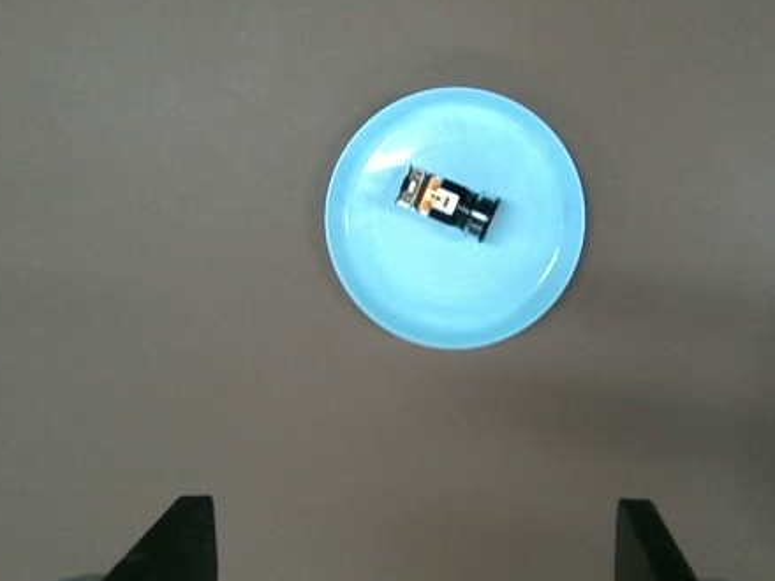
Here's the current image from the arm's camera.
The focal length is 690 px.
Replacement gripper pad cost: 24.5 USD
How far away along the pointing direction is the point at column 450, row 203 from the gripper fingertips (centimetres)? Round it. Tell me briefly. Approx. 32 centimeters.
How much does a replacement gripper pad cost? 24.5 USD
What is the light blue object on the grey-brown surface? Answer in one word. Plate
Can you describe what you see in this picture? A small black, white and orange toy-like object sits on a light blue plate on a grey-brown surface, with two dark gripper fingertips at the bottom edge.
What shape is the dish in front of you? It is round.
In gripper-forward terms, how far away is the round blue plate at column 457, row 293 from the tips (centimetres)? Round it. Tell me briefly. Approx. 34 centimeters.
